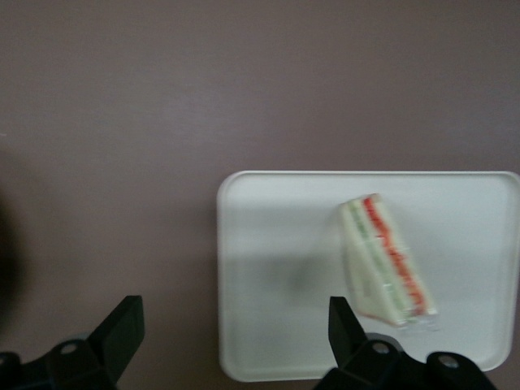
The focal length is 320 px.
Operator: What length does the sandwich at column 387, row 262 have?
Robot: 15.2 centimetres.
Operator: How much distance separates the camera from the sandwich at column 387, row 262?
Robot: 32.0 centimetres.
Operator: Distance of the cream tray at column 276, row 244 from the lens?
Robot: 38.5 centimetres.
